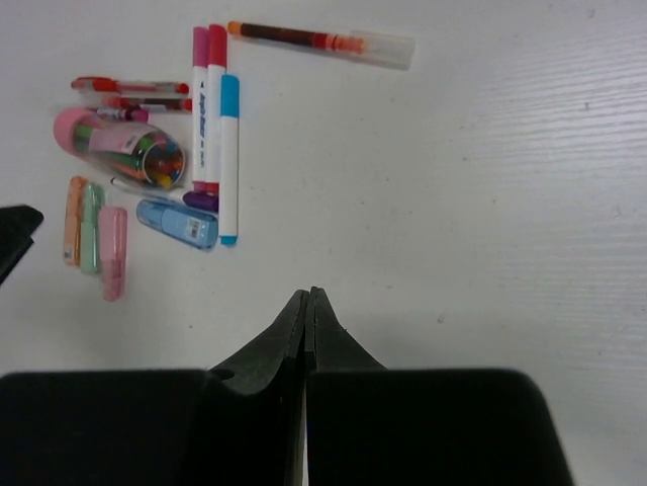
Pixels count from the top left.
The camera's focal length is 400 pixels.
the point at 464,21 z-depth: 21.7 cm.
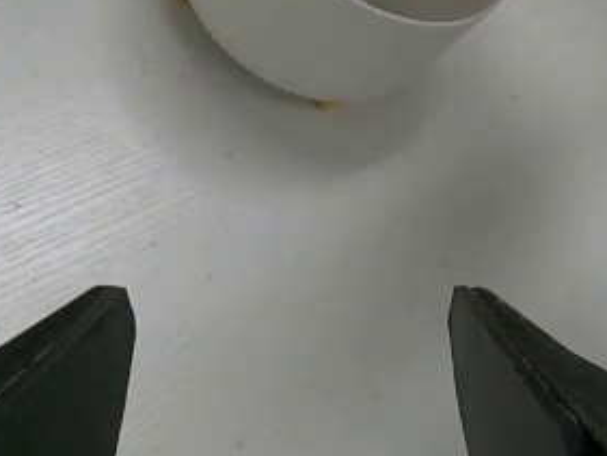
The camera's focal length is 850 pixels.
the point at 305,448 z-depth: 35.9 cm.
